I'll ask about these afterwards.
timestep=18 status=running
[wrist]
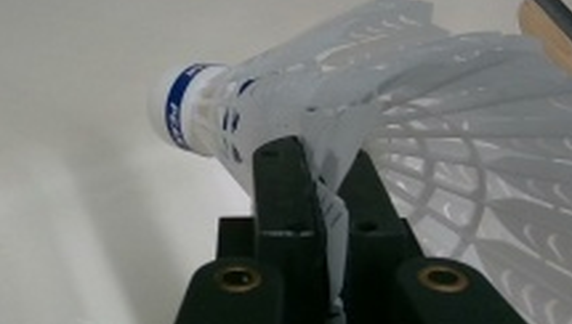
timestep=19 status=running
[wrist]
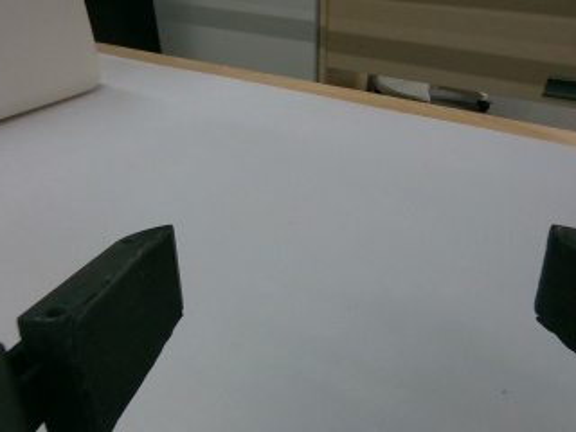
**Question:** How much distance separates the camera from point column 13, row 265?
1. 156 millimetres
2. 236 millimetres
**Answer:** 2

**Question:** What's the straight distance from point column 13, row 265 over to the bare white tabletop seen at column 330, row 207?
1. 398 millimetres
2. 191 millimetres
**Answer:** 2

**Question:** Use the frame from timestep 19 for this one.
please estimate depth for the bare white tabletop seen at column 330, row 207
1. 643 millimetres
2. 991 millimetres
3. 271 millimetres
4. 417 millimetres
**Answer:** 3

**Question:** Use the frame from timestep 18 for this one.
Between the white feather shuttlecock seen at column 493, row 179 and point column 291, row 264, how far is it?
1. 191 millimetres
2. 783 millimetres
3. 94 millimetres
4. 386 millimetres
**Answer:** 3

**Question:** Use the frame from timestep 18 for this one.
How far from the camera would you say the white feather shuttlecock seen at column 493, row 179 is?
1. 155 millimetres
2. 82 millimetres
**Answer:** 1

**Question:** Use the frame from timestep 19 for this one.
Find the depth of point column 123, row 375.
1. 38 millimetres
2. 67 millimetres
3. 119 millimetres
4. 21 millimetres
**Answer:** 2

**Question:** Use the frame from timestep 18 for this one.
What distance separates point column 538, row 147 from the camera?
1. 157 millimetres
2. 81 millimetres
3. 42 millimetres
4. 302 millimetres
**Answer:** 1

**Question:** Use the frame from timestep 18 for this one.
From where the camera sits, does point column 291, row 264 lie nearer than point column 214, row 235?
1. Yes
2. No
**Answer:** 1

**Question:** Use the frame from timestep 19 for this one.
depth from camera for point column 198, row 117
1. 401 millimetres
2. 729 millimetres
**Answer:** 1

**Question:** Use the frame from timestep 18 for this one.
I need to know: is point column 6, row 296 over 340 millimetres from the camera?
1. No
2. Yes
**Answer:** 1

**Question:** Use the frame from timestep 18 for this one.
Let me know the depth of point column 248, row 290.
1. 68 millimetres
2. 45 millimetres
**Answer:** 1

